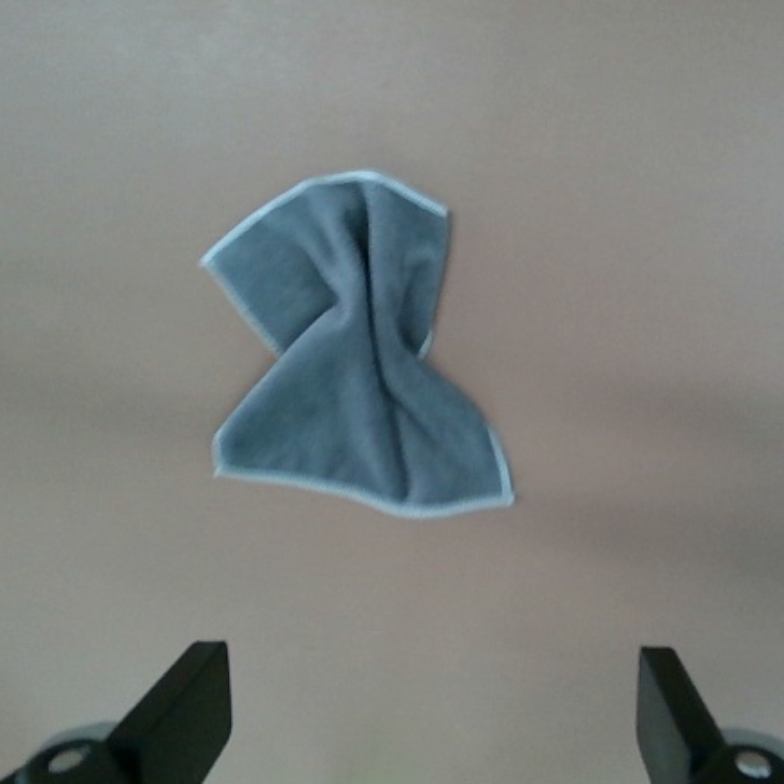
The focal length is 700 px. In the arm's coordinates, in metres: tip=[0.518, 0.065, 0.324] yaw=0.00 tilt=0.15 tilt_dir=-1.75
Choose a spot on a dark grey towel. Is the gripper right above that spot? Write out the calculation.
Dark grey towel: pixel (353, 378)
Spot straight below the gripper: (478, 367)
Offset right in the image ≈ -0.085 m
Offset up in the image ≈ -0.003 m
Image right, in the arm's axes = (cos(yaw), sin(yaw)) = (cos(0.00), sin(0.00)) = (1.000, 0.000)
Image up, in the arm's axes = (-sin(yaw), cos(yaw)) = (0.000, 1.000)
Move = offset right × image right + offset up × image up = -0.085 × (1.000, 0.000) + (-0.003) × (0.000, 1.000) = (-0.085, -0.003) m
Goal = tip + move = (0.518, 0.065) + (-0.085, -0.003) = (0.433, 0.062) m
Length of the move = √((-0.085)² + (-0.003)²) = 0.085 m
Lined up (within 0.02 m)? 0.085 ≥ 0.02, so no
